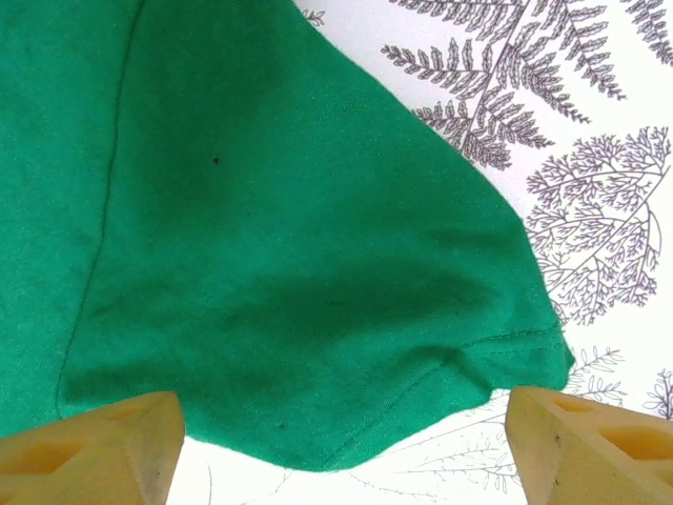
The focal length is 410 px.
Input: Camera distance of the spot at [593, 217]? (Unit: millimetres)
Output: approximately 134 millimetres
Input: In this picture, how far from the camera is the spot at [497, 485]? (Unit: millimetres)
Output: approximately 152 millimetres
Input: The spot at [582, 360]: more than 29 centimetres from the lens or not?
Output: no
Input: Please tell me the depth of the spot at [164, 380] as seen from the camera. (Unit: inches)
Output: approximately 5.7 inches
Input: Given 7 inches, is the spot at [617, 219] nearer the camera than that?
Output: yes
